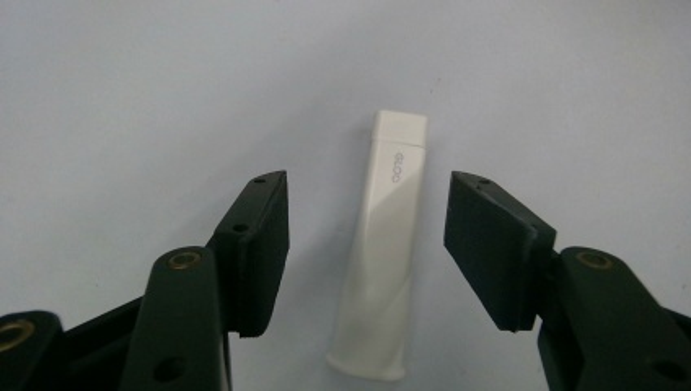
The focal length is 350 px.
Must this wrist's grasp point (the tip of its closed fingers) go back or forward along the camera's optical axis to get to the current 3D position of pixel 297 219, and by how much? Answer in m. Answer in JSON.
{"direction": "forward", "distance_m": 0.027}

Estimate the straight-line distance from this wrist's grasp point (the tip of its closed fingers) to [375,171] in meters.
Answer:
0.017

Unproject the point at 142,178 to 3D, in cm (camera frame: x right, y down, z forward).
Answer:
(-8.2, -0.7, 14.3)

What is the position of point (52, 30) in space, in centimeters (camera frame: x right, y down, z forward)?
(-12.8, -7.3, 15.5)

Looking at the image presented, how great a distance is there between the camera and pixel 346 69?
148 mm

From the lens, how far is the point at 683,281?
13.2 centimetres

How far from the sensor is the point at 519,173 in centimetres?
13.9

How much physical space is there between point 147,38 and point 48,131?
2.25 inches

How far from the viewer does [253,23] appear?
0.500 ft

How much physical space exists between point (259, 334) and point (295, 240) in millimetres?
62

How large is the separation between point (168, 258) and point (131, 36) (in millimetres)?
130

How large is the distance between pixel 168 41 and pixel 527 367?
19.5 centimetres

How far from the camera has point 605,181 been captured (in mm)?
138

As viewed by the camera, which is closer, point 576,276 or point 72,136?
point 576,276

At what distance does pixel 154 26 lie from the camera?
0.154 m

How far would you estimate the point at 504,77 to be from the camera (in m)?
0.146

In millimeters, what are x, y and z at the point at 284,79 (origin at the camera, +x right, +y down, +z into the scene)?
(-25, -49, 148)

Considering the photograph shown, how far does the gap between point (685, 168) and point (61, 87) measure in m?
0.258

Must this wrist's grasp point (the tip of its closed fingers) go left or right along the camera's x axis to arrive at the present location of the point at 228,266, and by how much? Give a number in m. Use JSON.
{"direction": "left", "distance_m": 0.035}

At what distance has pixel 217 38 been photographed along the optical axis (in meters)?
0.152

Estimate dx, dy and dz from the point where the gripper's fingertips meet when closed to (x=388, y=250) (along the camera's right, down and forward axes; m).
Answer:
(0.004, 0.011, 0.004)

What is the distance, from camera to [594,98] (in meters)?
0.143

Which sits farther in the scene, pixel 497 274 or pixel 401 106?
pixel 401 106

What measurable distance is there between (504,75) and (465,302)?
0.093 m

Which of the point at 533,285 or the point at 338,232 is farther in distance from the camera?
the point at 338,232
